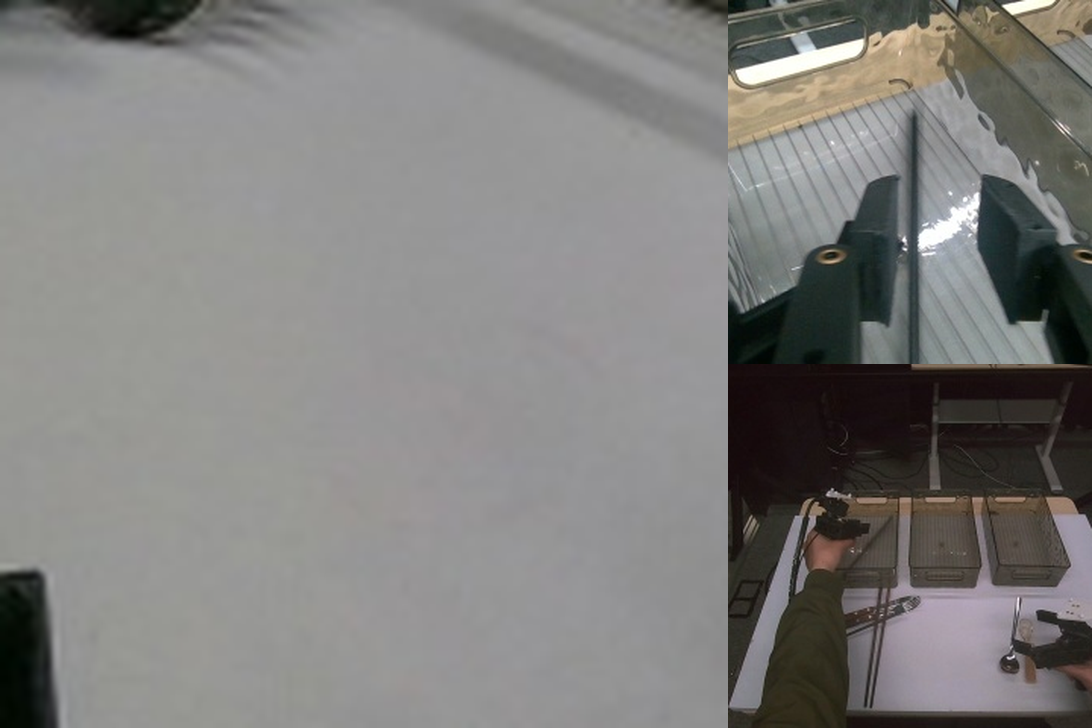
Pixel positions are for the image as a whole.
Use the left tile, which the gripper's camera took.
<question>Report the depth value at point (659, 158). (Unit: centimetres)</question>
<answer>Looks like 22.8 centimetres.</answer>
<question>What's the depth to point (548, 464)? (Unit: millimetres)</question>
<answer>Point (548, 464) sits about 187 millimetres away.</answer>
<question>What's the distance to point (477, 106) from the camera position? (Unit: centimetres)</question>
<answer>It's roughly 25.3 centimetres from the lens.</answer>
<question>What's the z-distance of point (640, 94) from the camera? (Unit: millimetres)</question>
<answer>Approximately 242 millimetres.</answer>
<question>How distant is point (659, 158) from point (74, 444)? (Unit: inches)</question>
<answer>~4.0 inches</answer>
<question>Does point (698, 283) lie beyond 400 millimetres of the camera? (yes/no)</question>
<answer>No.</answer>
